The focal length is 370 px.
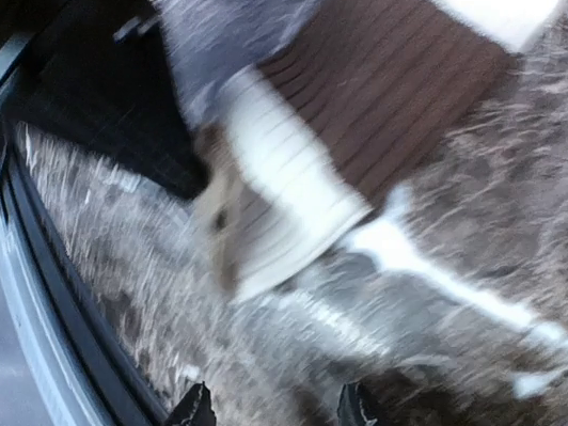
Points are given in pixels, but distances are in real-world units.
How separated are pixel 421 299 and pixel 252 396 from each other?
0.069 m

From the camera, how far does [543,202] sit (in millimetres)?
78

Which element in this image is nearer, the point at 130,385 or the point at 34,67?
the point at 34,67

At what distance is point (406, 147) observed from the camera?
10.2 cm

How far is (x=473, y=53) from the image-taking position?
0.305 ft

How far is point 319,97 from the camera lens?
0.119m

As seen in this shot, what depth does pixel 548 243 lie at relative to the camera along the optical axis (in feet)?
0.250

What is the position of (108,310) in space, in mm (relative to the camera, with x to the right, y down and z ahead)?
(-95, 53, 178)

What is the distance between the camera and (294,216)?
0.116m

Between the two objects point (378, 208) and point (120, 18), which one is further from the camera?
point (378, 208)

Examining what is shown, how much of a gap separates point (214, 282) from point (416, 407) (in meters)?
0.085

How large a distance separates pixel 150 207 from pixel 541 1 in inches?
7.06

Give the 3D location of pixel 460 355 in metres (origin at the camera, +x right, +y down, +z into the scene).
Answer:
(0.047, 0.038, 0.084)

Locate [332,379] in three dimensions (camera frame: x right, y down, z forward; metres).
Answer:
(0.015, 0.051, 0.104)

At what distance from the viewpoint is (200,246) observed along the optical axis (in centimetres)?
14.3

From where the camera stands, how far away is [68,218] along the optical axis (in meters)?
0.222

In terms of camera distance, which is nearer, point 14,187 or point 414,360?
point 414,360

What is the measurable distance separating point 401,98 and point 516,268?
0.059 metres

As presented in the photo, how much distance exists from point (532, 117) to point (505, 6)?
3.9 cm

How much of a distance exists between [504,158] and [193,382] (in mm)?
137

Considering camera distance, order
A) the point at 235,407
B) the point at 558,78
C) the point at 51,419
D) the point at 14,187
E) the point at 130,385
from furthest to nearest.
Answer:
1. the point at 14,187
2. the point at 51,419
3. the point at 130,385
4. the point at 235,407
5. the point at 558,78

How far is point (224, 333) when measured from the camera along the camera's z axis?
0.130m

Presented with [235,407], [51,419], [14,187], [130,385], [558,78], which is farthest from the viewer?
[14,187]
